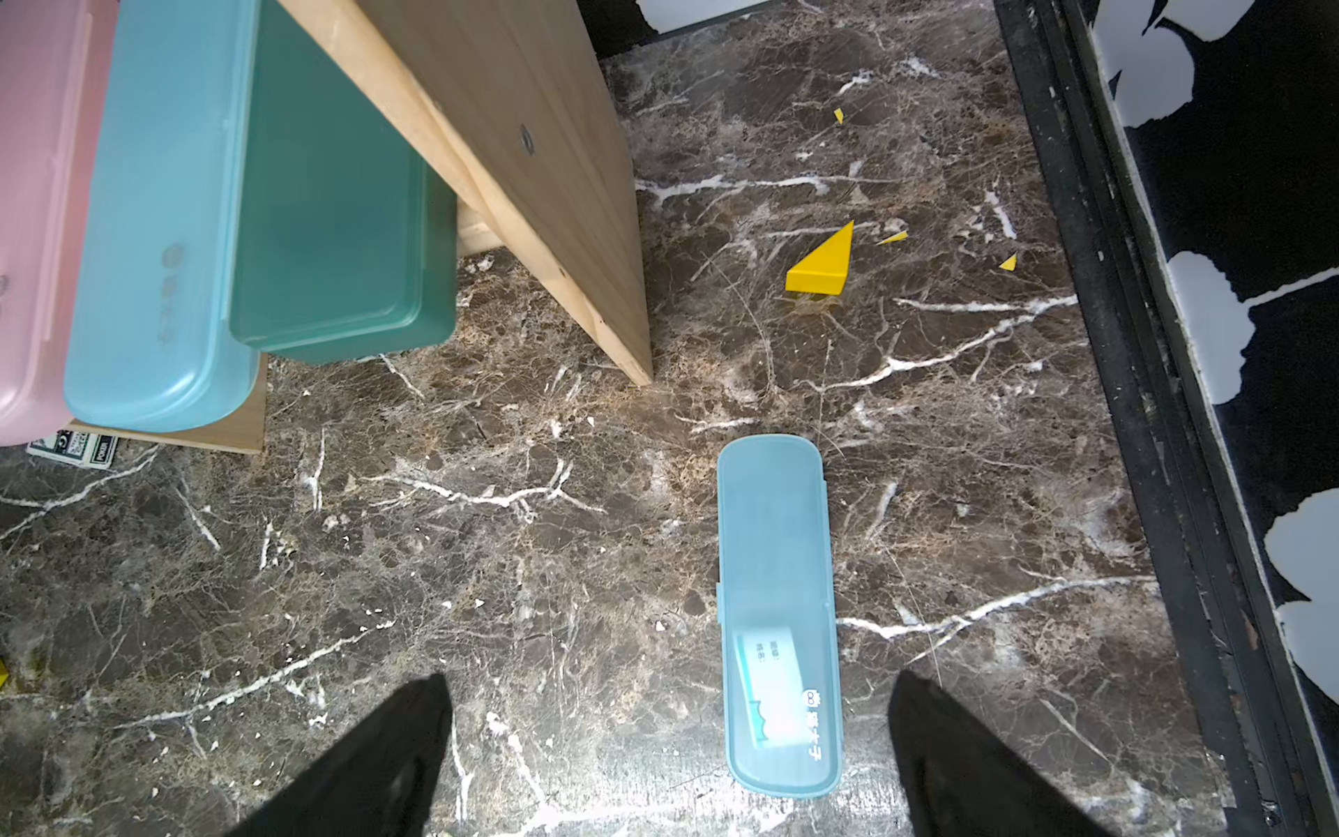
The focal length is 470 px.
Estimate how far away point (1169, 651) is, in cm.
28.3
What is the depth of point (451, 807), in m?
0.354
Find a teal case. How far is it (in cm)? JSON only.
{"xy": [774, 594], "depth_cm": 31.4}
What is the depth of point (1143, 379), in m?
0.323
